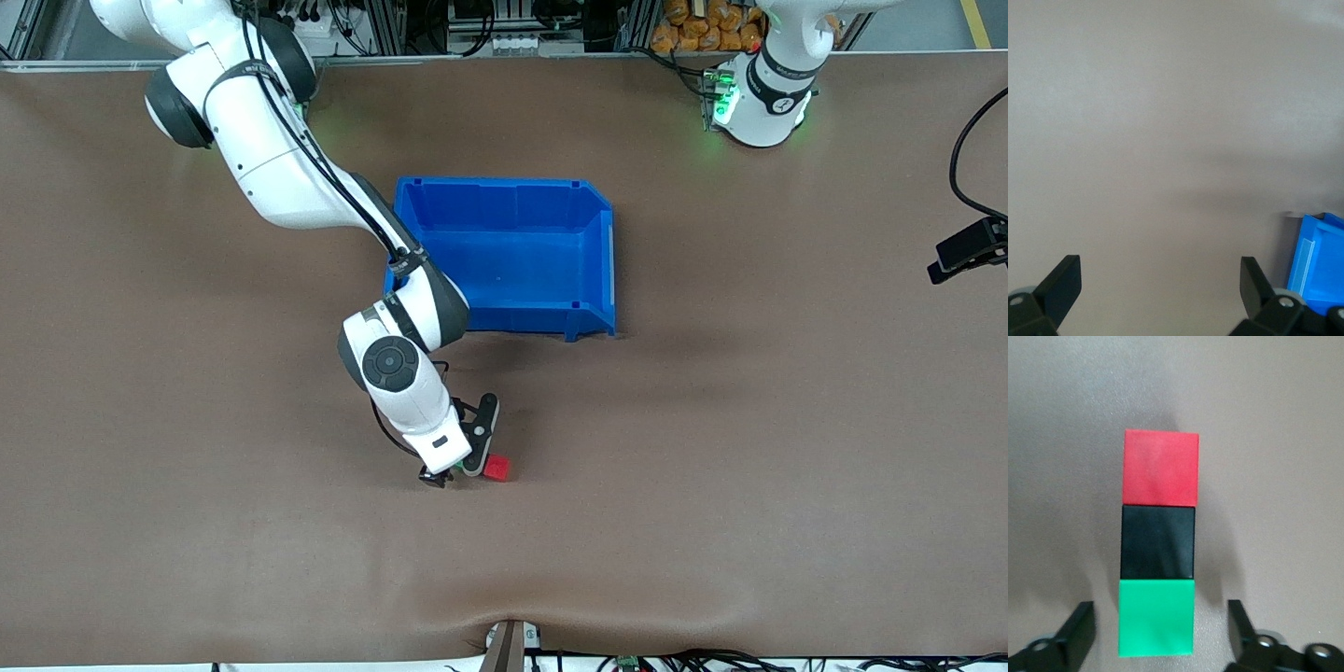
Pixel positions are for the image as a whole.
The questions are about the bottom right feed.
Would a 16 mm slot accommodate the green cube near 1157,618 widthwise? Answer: No.
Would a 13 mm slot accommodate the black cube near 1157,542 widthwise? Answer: No.
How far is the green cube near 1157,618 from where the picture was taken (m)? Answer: Approximately 0.120 m.
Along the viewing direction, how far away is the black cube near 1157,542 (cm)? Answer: The depth is 12.3 cm.
